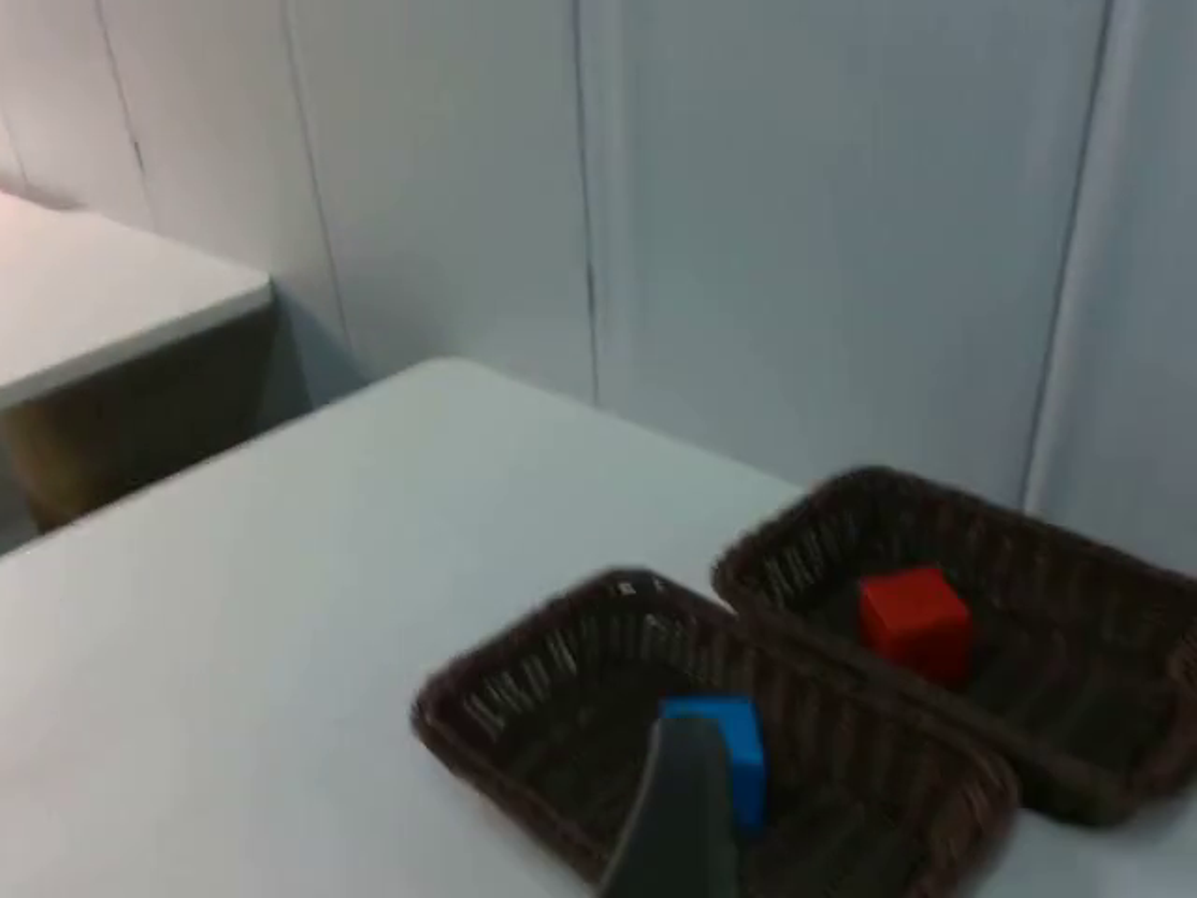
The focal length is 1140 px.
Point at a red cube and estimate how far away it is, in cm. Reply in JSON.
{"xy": [917, 622], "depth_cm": 66.7}
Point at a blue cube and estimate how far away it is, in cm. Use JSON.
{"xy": [737, 721], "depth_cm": 61.3}
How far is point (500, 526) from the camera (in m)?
0.902
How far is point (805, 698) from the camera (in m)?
0.649
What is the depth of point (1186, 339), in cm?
66.9
